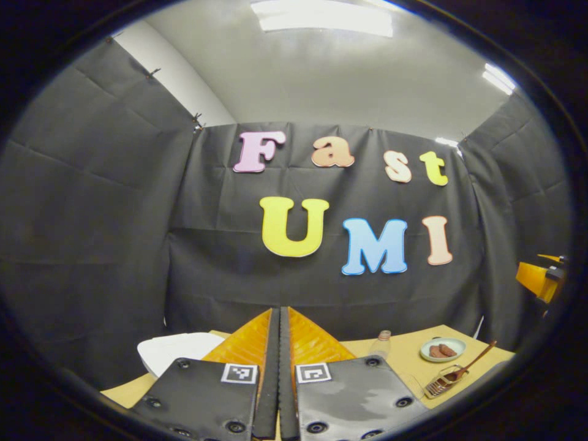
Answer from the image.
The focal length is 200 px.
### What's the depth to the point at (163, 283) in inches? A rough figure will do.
Roughly 36 inches.

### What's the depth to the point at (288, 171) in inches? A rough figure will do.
Roughly 43 inches.

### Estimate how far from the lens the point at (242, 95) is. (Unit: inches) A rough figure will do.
Roughly 95 inches.

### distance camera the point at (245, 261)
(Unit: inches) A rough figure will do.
Roughly 37 inches.

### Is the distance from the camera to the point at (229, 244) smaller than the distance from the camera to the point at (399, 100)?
Yes.

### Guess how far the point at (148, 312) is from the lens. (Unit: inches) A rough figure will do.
Roughly 28 inches.

